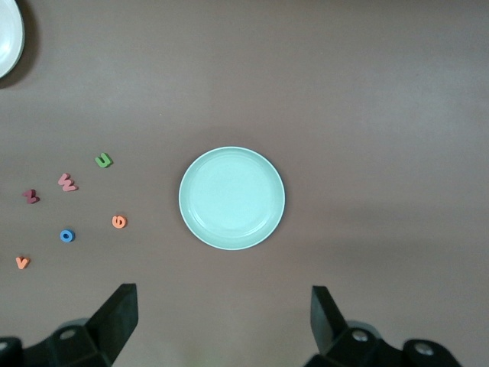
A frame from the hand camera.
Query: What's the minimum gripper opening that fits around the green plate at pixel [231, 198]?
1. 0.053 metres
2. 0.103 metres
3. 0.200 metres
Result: 3
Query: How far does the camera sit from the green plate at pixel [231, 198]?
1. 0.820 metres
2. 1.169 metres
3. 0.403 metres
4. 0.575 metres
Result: 4
